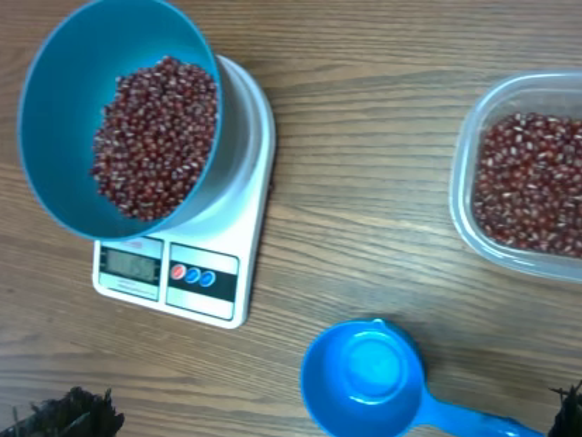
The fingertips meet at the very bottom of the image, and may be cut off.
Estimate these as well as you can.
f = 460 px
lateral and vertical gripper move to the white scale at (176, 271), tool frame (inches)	left by 5.4 and down by 4.2
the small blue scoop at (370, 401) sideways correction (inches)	right by 1.0
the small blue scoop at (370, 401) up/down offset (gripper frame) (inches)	down by 7.1
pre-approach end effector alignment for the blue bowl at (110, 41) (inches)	left by 6.8 and up by 2.9
